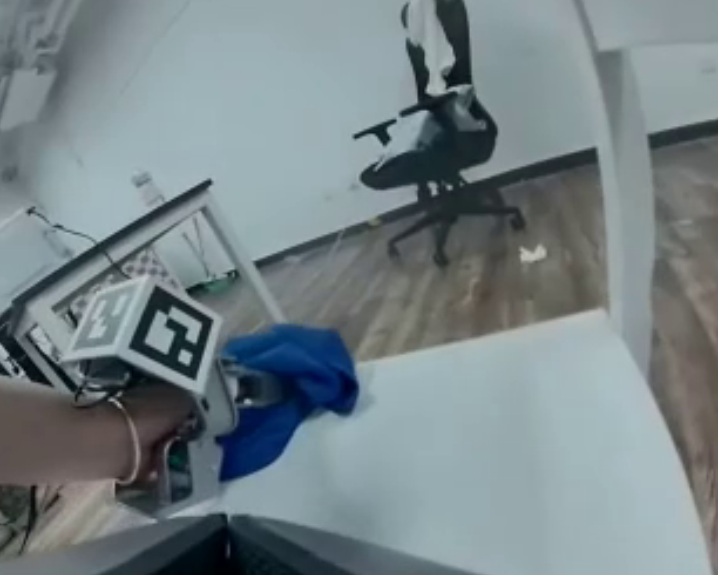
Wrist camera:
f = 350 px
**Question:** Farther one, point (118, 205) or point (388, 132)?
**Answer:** Probably point (118, 205).

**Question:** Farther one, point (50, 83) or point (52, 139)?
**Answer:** Probably point (52, 139).

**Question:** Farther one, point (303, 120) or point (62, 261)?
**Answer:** Probably point (303, 120).

